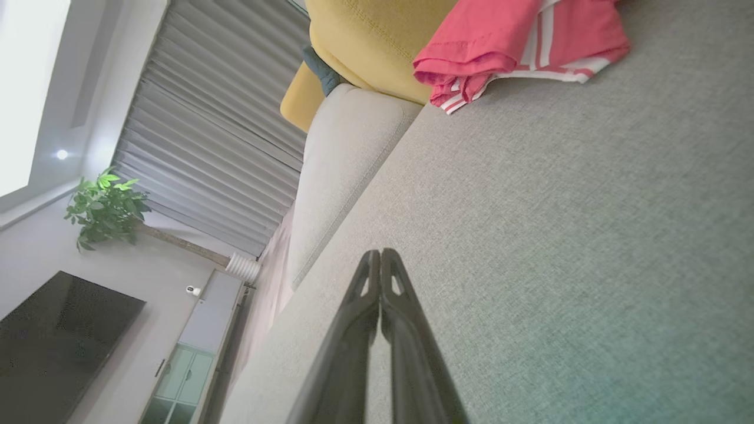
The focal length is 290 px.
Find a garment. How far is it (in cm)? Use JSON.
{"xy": [518, 40], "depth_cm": 17.1}
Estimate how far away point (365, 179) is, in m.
0.635
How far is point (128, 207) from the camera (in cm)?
290.5
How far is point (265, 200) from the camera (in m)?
4.019
